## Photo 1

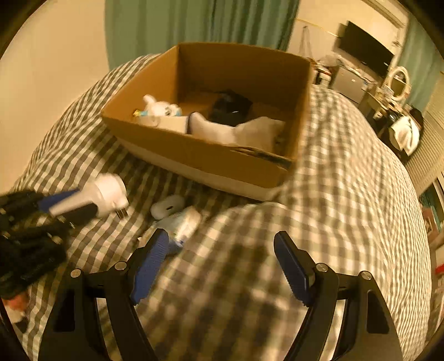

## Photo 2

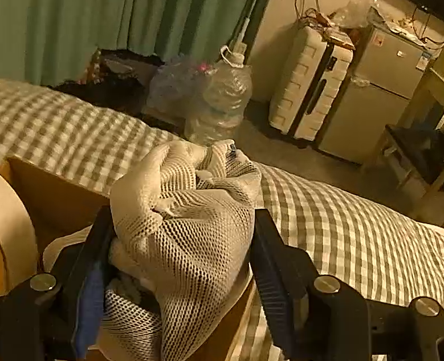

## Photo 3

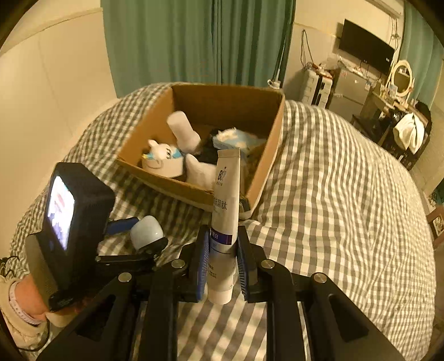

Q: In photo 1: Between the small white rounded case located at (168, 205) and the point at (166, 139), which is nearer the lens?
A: The point at (166, 139).
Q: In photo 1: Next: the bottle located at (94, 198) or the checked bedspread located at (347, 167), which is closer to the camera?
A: The bottle.
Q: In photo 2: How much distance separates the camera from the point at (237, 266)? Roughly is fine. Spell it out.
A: One hundred four millimetres.
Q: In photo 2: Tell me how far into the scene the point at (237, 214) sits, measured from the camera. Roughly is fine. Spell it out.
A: One hundred eight millimetres.
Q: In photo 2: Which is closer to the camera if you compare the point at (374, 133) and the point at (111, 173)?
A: The point at (111, 173).
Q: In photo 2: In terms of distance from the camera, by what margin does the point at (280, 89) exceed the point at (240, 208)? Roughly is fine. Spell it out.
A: One thousand seven hundred forty-six millimetres.
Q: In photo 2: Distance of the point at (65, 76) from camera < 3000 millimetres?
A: Yes.
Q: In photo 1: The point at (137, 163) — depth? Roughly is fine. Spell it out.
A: Two hundred thirty-seven millimetres.
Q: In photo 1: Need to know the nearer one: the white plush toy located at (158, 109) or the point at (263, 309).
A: The point at (263, 309).
